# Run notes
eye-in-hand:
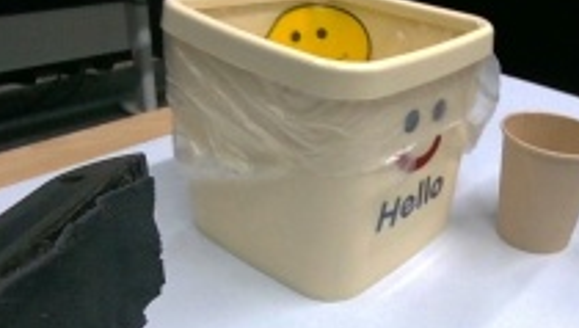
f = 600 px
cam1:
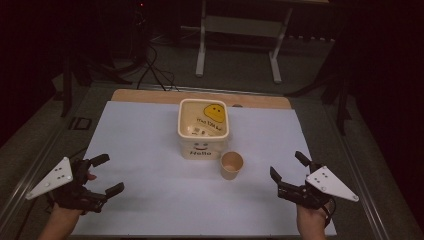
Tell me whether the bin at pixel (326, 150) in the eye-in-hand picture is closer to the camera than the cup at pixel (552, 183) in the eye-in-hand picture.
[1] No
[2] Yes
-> 2
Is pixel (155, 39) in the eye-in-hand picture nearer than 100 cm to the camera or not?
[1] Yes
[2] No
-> 2
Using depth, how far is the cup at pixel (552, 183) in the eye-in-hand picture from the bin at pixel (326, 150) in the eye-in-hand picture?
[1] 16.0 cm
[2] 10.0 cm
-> 1
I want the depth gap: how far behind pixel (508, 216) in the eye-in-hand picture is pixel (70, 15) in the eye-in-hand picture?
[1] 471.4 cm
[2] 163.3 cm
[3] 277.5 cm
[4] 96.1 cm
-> 2
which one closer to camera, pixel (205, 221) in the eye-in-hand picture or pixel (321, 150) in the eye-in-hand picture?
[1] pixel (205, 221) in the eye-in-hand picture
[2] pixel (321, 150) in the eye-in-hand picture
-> 2
